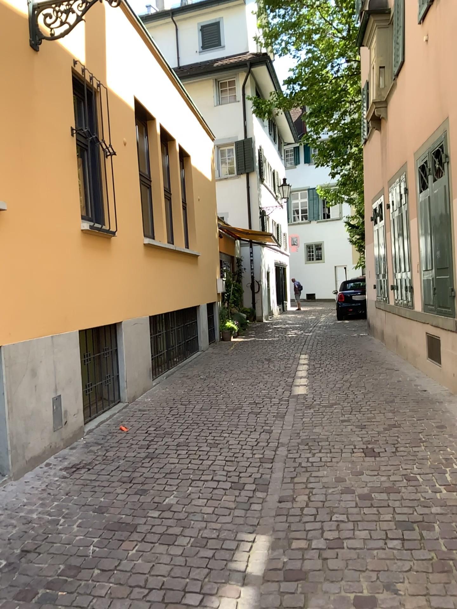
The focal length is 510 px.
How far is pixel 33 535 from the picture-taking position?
300 cm

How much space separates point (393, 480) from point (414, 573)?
1095 mm

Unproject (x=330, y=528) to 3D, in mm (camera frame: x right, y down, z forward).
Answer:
(588, 1309, 2941)

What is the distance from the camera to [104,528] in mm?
3064

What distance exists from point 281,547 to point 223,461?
1.38m

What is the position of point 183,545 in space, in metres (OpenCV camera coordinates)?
(-0.26, 1.36, 2.85)

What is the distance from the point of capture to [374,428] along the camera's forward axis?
15.4 ft

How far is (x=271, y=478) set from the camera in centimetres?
376

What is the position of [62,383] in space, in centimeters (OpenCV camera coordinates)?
(-153, 73, 461)

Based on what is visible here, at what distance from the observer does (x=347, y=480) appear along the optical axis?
3.59m

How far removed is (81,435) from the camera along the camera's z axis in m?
4.83

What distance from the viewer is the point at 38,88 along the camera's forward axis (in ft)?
14.7

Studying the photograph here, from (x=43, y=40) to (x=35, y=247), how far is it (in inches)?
74.1

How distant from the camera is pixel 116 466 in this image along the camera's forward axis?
407cm

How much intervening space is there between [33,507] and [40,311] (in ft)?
5.30

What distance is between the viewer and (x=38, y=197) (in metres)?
4.36
